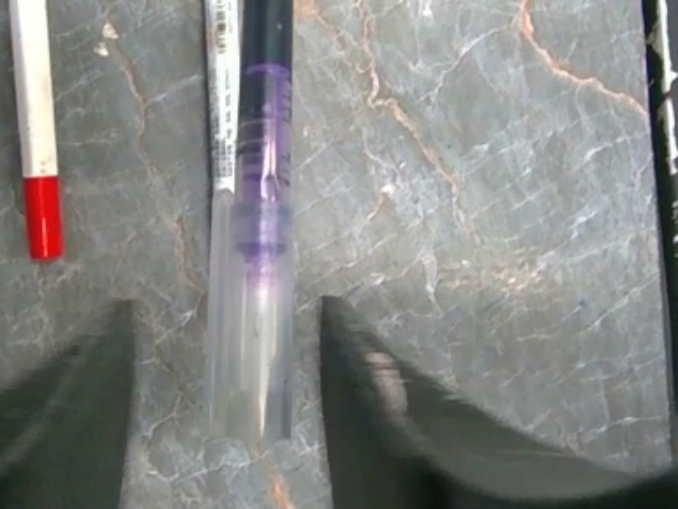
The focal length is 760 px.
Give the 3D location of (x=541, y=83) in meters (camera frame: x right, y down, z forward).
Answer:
(0.078, -0.068, 0.309)

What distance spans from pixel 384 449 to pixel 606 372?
27.0cm

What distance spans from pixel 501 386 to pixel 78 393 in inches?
9.78

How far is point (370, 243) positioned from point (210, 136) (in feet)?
0.25

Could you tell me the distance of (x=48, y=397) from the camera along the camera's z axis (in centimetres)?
9.2

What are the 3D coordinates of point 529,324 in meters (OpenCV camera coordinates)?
(0.074, 0.028, 0.320)

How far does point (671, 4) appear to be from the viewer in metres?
0.32

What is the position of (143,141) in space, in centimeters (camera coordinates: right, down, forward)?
(-7.4, -4.2, 27.8)

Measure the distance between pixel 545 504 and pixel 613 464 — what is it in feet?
1.03

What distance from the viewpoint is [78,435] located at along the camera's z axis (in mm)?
86

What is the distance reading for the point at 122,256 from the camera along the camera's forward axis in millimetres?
282

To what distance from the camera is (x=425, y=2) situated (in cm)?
29.6

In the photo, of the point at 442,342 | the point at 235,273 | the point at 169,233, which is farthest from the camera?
the point at 442,342

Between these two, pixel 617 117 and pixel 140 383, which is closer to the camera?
pixel 140 383

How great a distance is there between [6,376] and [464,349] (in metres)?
0.18

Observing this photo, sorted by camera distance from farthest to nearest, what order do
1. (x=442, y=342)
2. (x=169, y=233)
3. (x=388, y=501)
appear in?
1. (x=442, y=342)
2. (x=169, y=233)
3. (x=388, y=501)

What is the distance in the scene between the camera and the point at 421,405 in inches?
3.80

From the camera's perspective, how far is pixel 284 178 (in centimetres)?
13.4

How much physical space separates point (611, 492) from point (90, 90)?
264 millimetres

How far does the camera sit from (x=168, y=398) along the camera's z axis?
11.48 inches

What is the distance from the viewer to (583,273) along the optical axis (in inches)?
12.69

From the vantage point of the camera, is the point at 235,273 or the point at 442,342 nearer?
the point at 235,273

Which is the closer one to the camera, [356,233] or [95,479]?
[95,479]
